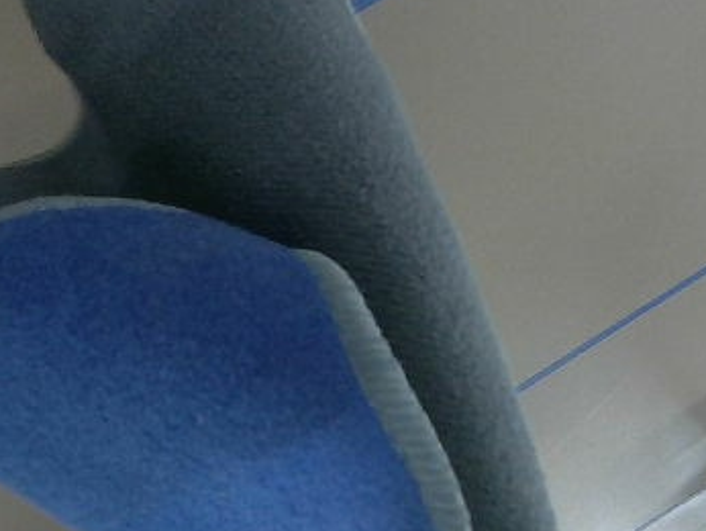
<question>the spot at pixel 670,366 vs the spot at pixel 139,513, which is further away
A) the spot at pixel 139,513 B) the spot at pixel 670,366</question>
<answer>B) the spot at pixel 670,366</answer>
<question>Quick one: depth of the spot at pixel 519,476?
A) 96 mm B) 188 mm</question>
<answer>B) 188 mm</answer>
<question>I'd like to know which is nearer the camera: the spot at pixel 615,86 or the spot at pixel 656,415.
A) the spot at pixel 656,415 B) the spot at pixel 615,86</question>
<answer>B) the spot at pixel 615,86</answer>
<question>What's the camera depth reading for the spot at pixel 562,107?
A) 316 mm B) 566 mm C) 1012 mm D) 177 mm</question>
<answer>B) 566 mm</answer>
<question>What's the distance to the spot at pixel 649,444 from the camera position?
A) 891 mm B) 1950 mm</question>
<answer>A) 891 mm</answer>
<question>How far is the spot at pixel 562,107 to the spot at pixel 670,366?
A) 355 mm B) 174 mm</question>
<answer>A) 355 mm</answer>
